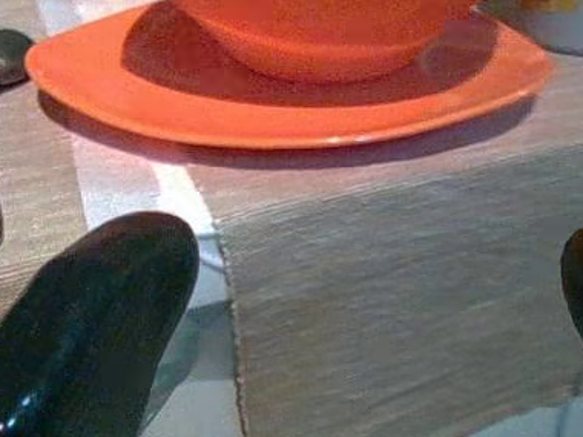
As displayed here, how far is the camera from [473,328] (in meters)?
0.285

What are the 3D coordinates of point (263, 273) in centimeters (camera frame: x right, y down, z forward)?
(-0.9, 1.9, 21.2)

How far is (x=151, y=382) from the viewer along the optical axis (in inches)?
3.53

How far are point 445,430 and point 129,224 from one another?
0.298 m

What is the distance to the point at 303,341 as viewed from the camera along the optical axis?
0.798 ft

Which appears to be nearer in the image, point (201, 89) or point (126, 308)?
point (126, 308)

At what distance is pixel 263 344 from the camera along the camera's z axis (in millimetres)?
236

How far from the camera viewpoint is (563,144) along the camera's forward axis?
0.774ft

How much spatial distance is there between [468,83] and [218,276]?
0.445 feet

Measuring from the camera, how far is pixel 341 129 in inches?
8.80

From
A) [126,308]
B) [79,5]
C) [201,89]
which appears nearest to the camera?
[126,308]

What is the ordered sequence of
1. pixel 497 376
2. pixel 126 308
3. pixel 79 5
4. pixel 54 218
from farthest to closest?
pixel 79 5 → pixel 497 376 → pixel 54 218 → pixel 126 308

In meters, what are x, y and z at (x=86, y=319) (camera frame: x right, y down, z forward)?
(-0.022, 0.011, 0.069)

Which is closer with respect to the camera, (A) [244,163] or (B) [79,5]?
(A) [244,163]

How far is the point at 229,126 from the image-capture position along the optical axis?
231mm

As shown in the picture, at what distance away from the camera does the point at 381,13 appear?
0.207 meters

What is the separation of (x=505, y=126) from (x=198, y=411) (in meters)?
0.170

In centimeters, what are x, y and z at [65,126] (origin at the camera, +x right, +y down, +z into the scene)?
(-8.9, -3.6, 24.7)

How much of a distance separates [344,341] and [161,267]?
6.89 inches

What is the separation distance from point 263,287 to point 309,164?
0.046 metres

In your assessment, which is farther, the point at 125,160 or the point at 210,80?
the point at 210,80

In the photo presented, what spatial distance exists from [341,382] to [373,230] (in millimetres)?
86

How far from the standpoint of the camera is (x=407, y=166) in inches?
8.67
